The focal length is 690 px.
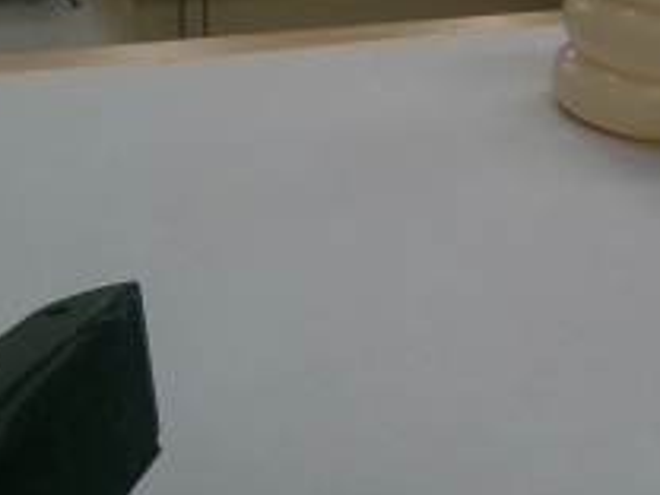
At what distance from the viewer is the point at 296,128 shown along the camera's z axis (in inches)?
13.96

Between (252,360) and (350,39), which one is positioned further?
(350,39)

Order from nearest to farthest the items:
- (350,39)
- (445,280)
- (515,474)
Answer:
(515,474)
(445,280)
(350,39)

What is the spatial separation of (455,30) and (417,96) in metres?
0.213

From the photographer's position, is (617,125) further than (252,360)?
Yes

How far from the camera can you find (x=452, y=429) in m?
0.184

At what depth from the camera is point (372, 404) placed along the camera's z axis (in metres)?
0.193

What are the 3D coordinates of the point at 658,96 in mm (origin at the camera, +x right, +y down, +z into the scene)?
(164, -76, 332)

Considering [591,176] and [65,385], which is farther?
[591,176]

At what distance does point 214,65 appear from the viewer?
1.402 ft

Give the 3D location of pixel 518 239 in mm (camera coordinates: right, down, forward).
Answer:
(75, -3, 269)

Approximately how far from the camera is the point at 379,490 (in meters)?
0.167

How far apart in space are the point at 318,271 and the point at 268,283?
0.019 metres

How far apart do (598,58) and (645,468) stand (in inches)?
9.31

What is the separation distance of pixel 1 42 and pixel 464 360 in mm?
2779

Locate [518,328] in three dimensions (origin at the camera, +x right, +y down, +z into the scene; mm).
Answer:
(63, 27, 221)

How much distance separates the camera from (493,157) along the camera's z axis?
332 millimetres

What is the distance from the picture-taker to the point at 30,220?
27.5 cm

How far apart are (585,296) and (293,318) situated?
0.338 ft

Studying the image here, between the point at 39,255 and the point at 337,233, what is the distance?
0.345ft

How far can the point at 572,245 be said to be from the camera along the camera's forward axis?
0.264 m

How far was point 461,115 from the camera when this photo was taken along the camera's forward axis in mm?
374

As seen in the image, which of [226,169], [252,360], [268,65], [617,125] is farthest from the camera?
[268,65]
